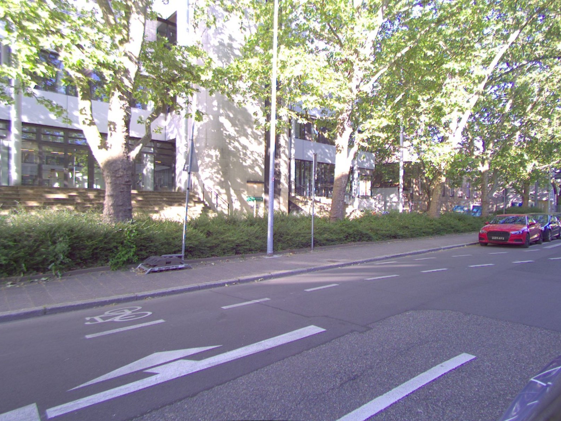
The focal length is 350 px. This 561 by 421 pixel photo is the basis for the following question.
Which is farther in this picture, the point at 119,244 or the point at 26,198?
the point at 26,198

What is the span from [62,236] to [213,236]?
13.2ft

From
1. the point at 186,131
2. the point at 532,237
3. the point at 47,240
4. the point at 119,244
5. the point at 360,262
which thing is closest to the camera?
the point at 47,240

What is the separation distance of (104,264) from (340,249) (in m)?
7.50

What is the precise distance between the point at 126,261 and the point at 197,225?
2.86 m

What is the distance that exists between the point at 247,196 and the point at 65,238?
13424mm

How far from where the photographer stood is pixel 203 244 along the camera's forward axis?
936 centimetres

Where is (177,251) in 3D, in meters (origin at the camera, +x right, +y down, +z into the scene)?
(-2.63, 1.00, 8.81)

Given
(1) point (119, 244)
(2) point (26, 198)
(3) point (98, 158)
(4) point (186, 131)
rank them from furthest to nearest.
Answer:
(4) point (186, 131) → (2) point (26, 198) → (3) point (98, 158) → (1) point (119, 244)

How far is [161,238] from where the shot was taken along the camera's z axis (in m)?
8.45

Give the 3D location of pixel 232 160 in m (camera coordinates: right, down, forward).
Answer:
(-2.70, -2.71, 19.47)

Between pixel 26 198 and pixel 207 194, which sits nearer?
pixel 26 198

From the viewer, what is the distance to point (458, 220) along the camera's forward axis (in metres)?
20.8

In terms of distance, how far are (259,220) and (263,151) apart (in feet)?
30.6

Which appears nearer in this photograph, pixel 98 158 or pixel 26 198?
pixel 98 158

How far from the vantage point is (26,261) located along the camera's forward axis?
6577mm

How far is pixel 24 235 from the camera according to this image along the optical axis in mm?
6783

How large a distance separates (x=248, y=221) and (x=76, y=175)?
1563 cm

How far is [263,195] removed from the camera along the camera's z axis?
2097 centimetres

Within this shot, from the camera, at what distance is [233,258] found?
32.0 ft

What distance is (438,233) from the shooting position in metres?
18.9

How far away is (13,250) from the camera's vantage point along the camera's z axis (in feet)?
21.2

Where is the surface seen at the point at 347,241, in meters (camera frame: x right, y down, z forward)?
(2.56, 1.14, 13.56)
